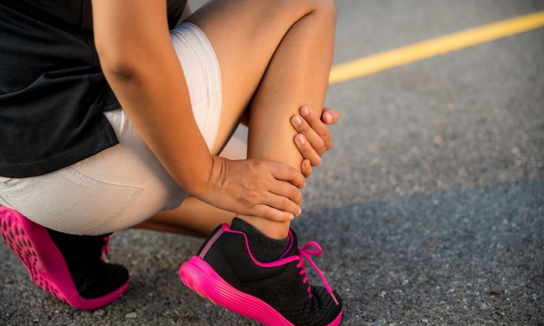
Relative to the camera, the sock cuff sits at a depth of 1112 millimeters.
